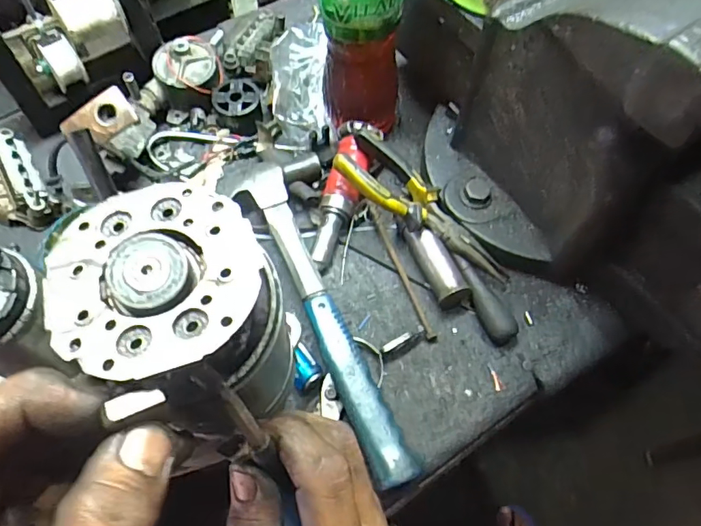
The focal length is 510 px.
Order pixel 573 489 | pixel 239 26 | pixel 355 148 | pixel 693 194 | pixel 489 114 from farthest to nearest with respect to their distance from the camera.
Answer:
pixel 573 489 > pixel 239 26 > pixel 355 148 > pixel 489 114 > pixel 693 194

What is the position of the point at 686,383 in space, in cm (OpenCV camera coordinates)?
(80.1, 28.9, 124.2)

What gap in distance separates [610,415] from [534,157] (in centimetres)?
118.8

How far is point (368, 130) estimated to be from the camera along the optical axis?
0.53m

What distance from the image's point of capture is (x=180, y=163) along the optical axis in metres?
0.56

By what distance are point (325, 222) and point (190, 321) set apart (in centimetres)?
36.6

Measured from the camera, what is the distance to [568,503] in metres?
1.25

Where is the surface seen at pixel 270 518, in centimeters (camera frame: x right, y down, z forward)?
(-3.4, 10.9, 21.3)

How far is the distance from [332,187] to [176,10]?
78.8 cm

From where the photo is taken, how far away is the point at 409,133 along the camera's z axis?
1.995 ft

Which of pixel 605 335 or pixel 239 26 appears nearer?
pixel 605 335

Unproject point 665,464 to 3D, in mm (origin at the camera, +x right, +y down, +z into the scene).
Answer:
(813, 522, 1335)

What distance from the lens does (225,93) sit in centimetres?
57.3

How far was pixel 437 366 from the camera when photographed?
474 mm

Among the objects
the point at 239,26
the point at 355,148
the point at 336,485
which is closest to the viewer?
the point at 336,485

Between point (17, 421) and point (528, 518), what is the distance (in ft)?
4.15

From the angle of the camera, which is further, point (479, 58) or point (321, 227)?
point (321, 227)

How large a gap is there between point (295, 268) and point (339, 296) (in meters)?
0.06

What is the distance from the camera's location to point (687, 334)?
1.453ft

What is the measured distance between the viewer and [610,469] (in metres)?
1.33

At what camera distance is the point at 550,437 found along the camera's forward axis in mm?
1279

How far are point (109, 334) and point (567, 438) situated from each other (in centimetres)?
135.5

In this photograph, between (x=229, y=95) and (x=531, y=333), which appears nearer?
(x=531, y=333)
